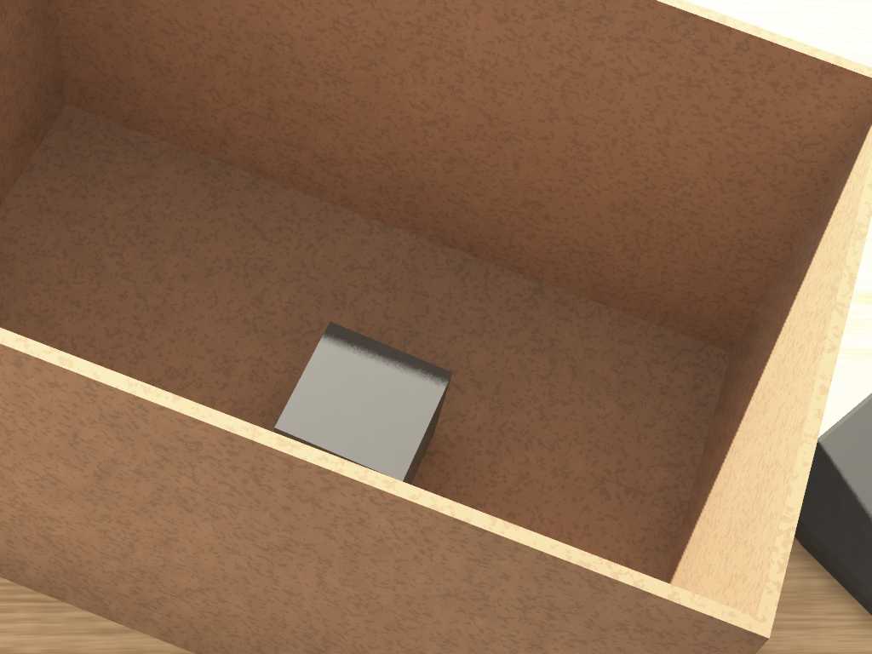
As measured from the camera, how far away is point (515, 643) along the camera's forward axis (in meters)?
0.449

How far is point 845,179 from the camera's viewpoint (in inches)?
20.39

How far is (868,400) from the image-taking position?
24.81 inches

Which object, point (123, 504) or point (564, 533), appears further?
point (564, 533)

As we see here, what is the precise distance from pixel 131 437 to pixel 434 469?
0.618ft

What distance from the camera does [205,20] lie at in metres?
0.586

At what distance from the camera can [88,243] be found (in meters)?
0.624

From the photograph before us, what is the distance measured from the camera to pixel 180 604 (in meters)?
0.514

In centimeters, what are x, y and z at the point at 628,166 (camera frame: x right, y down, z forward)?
(6.9, -5.8, 57.2)

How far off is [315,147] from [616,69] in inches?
5.58

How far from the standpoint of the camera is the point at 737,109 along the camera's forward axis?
0.531m

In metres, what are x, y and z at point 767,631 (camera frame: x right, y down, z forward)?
(0.083, 0.076, 0.396)

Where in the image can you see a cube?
(366, 404)

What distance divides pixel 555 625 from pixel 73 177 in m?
0.309

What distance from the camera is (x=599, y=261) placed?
2.041 feet

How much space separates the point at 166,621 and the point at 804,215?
26.2 cm

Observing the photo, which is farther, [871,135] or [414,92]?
[414,92]

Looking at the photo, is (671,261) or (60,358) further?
(671,261)
